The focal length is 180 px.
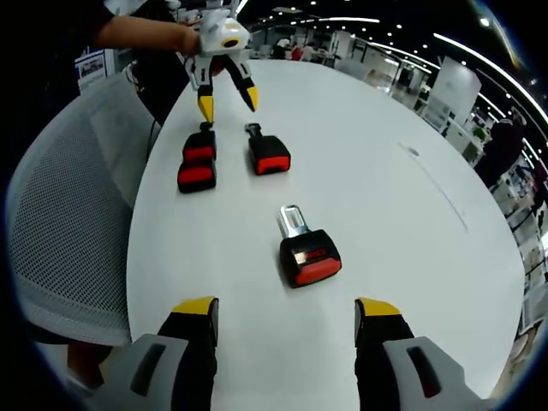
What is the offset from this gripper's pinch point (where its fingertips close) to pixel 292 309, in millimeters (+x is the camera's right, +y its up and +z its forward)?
(8, -30, 28)

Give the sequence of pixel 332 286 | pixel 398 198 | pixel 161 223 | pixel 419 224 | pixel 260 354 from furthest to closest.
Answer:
pixel 398 198, pixel 419 224, pixel 161 223, pixel 332 286, pixel 260 354

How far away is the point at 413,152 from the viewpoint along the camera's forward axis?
38.1 cm

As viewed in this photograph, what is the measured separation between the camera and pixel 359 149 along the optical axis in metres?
0.33

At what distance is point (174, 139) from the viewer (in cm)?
30.1

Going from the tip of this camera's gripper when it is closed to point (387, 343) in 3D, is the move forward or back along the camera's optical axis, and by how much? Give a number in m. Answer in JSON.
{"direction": "back", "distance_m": 0.072}

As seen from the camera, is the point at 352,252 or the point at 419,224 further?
the point at 419,224

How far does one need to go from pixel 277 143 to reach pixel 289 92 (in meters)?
0.41

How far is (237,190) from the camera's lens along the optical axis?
23.2 centimetres

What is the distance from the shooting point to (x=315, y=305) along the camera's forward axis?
157 millimetres

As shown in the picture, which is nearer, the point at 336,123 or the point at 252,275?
the point at 252,275

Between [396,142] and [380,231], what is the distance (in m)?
0.33

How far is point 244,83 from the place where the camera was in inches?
10.33

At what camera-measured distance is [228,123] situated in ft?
1.12

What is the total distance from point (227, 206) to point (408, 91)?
198.28 inches

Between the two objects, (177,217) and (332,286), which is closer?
(332,286)

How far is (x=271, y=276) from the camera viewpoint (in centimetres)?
17.1

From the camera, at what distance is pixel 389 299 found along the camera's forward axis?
16.1cm

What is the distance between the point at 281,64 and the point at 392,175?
123.1 cm

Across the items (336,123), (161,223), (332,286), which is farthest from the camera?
(336,123)

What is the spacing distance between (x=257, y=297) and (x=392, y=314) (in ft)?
0.40

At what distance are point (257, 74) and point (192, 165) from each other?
78.6 centimetres

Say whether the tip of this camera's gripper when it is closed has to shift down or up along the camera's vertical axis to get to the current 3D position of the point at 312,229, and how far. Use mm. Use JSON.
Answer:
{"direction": "up", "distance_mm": 42}

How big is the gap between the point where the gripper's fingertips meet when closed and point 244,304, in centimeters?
5.1

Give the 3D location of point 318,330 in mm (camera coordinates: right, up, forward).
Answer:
(36, -111, 142)

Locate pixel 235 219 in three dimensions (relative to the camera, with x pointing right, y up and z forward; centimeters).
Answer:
(-5.1, -0.8, 20.6)

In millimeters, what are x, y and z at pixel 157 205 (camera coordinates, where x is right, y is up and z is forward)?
(-165, 9, 206)
